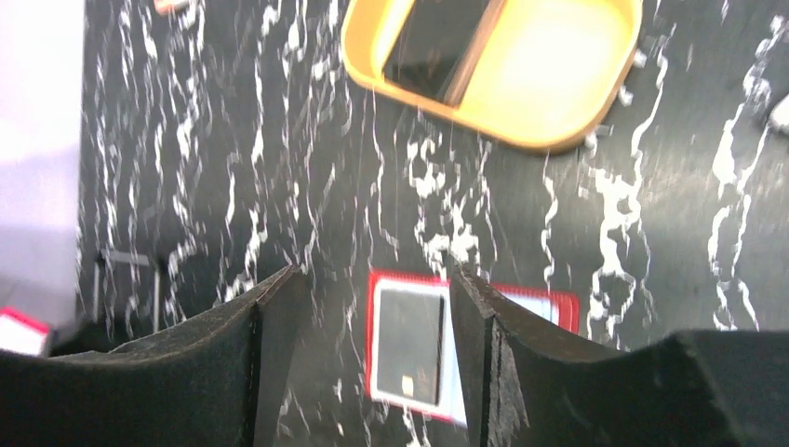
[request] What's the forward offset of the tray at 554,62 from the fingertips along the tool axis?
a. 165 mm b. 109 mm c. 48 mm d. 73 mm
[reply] a.
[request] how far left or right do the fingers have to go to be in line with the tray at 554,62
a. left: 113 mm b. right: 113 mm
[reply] b.
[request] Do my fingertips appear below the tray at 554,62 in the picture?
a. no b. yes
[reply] b.
